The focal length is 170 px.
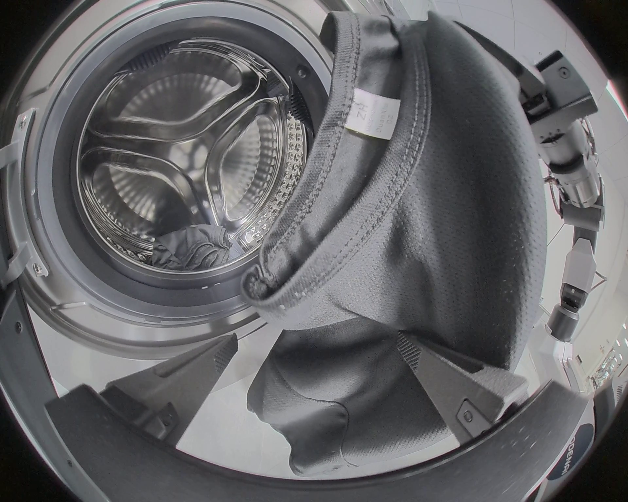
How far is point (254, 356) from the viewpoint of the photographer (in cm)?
32.3

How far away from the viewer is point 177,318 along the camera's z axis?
0.517 feet

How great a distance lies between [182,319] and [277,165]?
0.451 metres

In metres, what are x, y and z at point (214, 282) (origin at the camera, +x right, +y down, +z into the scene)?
(-0.146, 0.048, 0.229)

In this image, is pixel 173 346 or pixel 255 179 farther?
pixel 255 179

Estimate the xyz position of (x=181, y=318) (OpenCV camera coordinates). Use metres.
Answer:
(-0.155, 0.080, 0.162)

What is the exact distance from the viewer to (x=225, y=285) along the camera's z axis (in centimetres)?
23.3

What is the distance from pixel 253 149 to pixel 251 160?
0.031 m

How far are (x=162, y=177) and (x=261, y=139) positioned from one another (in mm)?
263

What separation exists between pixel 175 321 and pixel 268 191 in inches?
16.80

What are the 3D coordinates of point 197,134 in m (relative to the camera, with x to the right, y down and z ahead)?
(-0.241, -0.243, 0.267)

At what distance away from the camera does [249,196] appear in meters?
0.471

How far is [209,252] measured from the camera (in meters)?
0.266

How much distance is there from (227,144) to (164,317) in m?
0.373

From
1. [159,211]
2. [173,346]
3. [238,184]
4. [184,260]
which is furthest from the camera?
[238,184]

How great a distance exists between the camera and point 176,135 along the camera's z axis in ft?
0.790

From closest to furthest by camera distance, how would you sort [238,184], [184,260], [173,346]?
[173,346]
[184,260]
[238,184]

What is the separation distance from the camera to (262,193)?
491 mm

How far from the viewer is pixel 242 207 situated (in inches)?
18.55

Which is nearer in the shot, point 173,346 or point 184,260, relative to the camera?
point 173,346

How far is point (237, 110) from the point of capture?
0.975ft

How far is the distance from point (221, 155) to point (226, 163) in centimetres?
2.5

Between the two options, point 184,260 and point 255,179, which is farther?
point 255,179
